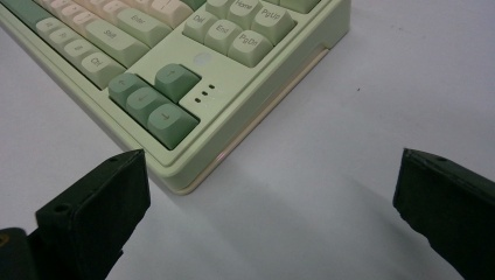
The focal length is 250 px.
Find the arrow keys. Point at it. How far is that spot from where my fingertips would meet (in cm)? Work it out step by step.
Where the fingertips would meet: at (267, 154), depth ≈ 11.2 cm
Arrow keys: at (152, 102), depth ≈ 12.0 cm
Forward = object depth − fingertip depth = 12.0 − 11.2 = 0.8 cm
Right of the fingertips ≈ -5.4 cm
Down from the fingertips ≈ -2.4 cm
Total distance = √(forward² + right² + down²) = √(0.8² + (-5.4)² + (-2.4)²) = 6.0 cm
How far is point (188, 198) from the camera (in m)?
0.123
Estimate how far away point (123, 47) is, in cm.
14.5
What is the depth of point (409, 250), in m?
0.098
